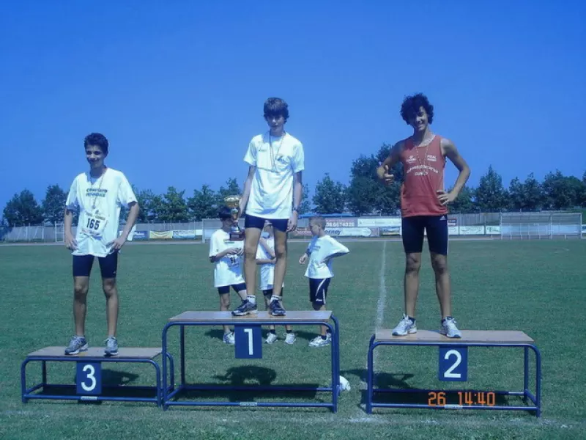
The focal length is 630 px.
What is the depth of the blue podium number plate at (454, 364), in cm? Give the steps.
Endpoints: (453, 347), (453, 381)
True size ≈ 31.8 cm
Size in the image = 381 − 347 = 34 px
Distance = focal length × true size / size in the image = 630 × 31.8 / 34 = 589.2 cm
